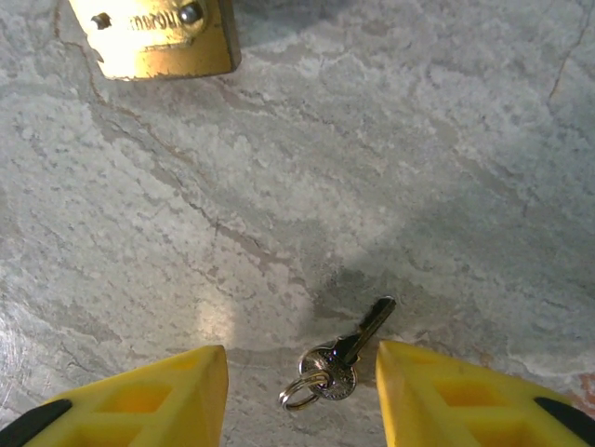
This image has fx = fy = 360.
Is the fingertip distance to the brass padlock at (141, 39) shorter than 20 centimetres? Yes
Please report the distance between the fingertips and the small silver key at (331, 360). 0.009 metres
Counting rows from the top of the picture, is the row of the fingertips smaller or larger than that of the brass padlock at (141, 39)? Larger
